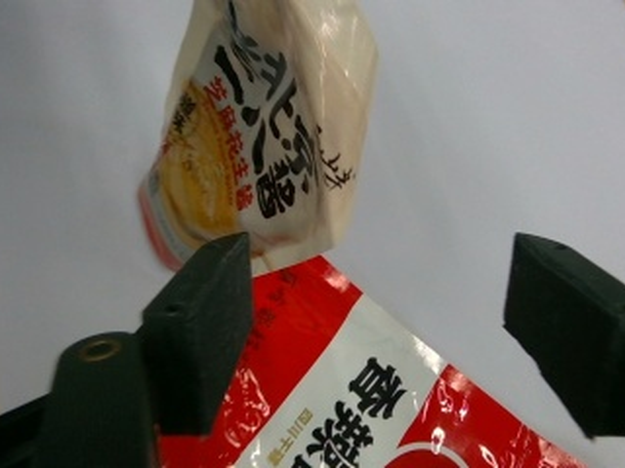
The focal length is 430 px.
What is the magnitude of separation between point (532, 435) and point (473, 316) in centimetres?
6.5

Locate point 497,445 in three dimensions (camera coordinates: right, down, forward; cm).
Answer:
(9.2, 10.5, 20.3)

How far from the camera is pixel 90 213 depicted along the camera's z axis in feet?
0.713

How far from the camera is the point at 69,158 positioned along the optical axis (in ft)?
0.740

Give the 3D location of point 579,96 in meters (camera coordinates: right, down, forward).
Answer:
(0.203, -0.105, 0.306)

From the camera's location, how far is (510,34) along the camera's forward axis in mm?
318

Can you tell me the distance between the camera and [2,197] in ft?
0.700

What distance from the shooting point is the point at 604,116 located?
0.998 feet

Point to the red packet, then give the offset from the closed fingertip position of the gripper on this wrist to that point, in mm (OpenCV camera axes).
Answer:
(342, 410), offset (-3, 75, 83)

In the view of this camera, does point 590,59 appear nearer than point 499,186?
No

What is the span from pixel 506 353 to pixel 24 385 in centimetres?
23.1

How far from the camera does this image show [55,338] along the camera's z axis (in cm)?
19.5

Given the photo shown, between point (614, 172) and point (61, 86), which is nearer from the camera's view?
point (61, 86)

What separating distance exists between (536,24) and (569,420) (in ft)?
0.968

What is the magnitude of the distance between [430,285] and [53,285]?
0.186 m

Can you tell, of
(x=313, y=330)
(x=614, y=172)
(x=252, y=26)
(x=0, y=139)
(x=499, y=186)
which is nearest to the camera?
(x=252, y=26)

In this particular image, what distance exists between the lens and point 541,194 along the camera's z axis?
268mm

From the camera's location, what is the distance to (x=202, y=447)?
0.556 feet
